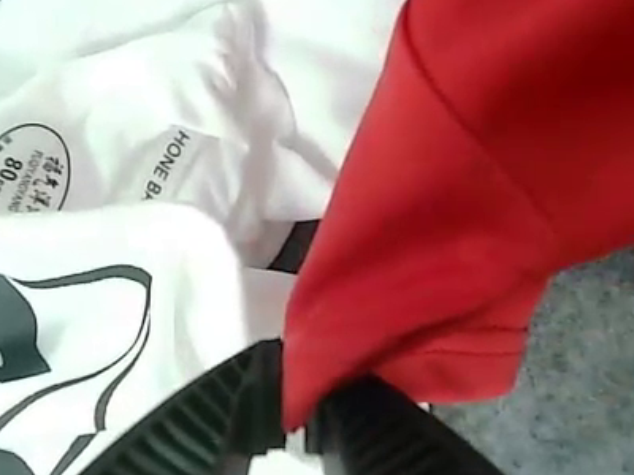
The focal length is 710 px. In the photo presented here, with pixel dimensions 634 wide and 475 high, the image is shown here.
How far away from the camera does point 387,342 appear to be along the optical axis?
0.130m

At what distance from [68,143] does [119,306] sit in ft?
0.143

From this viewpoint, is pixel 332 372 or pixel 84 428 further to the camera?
pixel 84 428

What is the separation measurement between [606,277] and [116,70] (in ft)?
0.436

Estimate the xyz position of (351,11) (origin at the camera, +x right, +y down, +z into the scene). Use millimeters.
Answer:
(9, -57, 180)

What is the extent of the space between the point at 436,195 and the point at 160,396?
0.074 meters

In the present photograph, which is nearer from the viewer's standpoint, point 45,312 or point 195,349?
point 195,349

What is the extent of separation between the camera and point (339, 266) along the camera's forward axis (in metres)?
0.133

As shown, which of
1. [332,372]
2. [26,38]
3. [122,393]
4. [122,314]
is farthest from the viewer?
[26,38]

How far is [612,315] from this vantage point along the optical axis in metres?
0.177

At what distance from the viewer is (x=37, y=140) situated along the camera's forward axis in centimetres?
17.9

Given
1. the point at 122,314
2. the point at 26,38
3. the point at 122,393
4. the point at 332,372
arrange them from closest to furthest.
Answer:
the point at 332,372, the point at 122,393, the point at 122,314, the point at 26,38

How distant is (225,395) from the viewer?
0.374 ft

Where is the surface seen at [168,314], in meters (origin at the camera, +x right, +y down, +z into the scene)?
(-0.034, 0.018, 0.165)

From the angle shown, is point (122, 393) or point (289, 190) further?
point (289, 190)

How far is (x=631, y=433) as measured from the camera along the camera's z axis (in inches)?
7.05

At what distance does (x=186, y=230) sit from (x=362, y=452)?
7.2cm

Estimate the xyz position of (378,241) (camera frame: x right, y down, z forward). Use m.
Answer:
(0.011, 0.001, 0.133)

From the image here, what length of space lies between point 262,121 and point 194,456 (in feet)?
0.331

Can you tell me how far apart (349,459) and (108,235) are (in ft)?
0.267

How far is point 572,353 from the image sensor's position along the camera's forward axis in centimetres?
18.1

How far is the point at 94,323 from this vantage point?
0.594 feet

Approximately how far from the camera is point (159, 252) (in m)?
0.162
